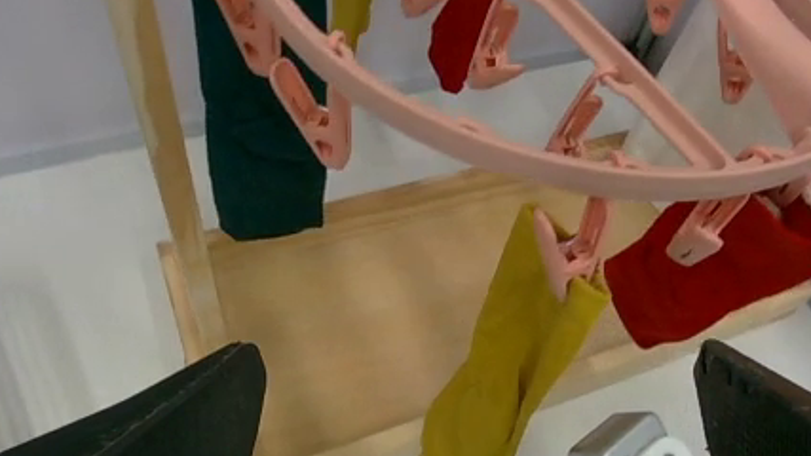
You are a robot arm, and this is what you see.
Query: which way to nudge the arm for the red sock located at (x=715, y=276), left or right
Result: right
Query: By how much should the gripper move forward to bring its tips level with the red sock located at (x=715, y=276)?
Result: approx. 0.118 metres
